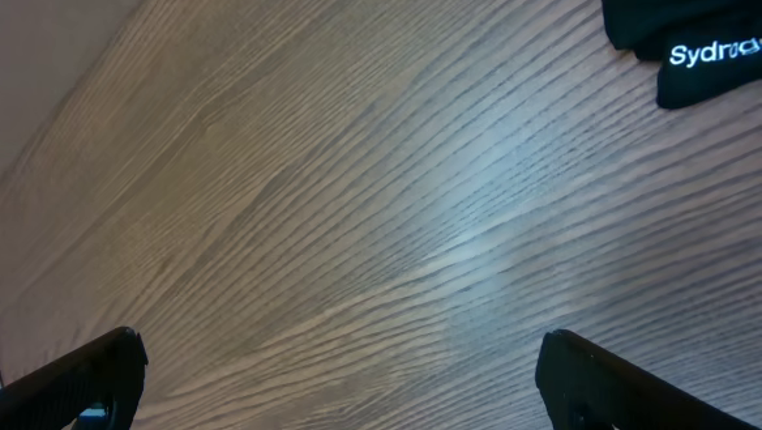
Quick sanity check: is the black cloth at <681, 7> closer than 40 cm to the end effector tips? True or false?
true
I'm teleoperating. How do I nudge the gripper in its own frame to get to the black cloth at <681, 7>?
16.7 cm to the right / 7.0 cm up / 15.5 cm forward
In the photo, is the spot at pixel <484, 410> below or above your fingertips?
below
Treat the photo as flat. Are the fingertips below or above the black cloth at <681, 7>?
below
